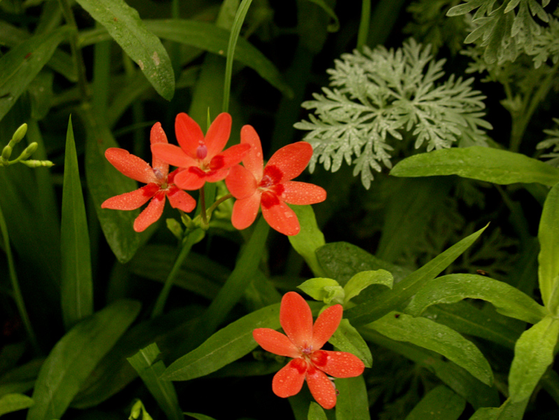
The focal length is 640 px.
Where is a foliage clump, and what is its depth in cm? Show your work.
Position in the image: (390, 109)
Edge pixels: (295, 126), (479, 92)
Span in the image = √((479 − 295)² + (126 − 92)²) = 187 px
Actual span ≈ 7.6 cm
Depth = focal length × actual span / span in the image = 640 × 7.6 / 187 = 26.0 cm
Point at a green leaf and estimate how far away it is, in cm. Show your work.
Position in the image: (75, 241)
Edge pixels: (70, 117), (75, 323)
Span in the image = √((75 − 70)² + (323 − 117)²) = 206 px
Actual span ≈ 7.2 cm
Depth = focal length × actual span / span in the image = 640 × 7.2 / 206 = 22.4 cm
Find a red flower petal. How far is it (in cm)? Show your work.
Position in the image: (131, 198)
Edge pixels: (101, 208), (159, 189)
Span in the image = √((159 − 101)² + (208 − 189)²) = 61 px
Actual span ≈ 1.8 cm
Depth = focal length × actual span / span in the image = 640 × 1.8 / 61 = 18.9 cm
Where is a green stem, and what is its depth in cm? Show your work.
Position in the image: (175, 269)
Edge pixels: (151, 318), (197, 229)
Span in the image = √((197 − 151)² + (318 − 229)²) = 100 px
Actual span ≈ 3.4 cm
Depth = focal length × actual span / span in the image = 640 × 3.4 / 100 = 21.8 cm
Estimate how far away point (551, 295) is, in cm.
20.5
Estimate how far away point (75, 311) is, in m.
0.238
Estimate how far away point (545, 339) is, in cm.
19.6
